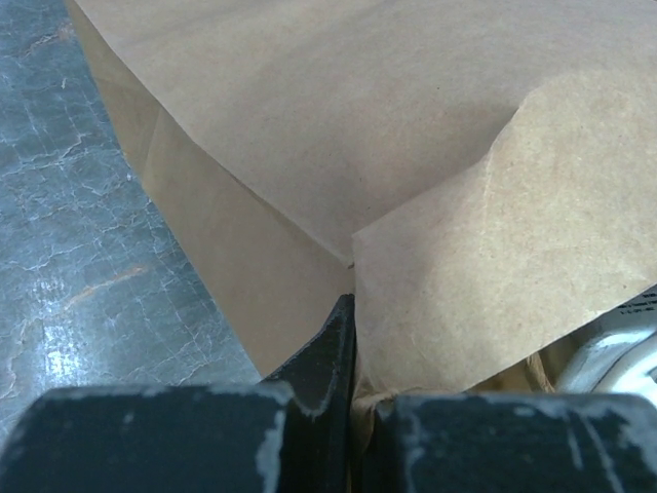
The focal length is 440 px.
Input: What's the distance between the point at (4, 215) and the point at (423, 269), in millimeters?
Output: About 301mm
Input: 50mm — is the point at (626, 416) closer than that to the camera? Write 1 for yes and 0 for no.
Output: 1
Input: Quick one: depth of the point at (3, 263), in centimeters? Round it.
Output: About 29cm
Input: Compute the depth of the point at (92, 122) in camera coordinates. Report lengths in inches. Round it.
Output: About 12in
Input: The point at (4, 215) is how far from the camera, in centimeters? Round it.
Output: About 29cm
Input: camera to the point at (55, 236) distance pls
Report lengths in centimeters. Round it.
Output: About 30cm
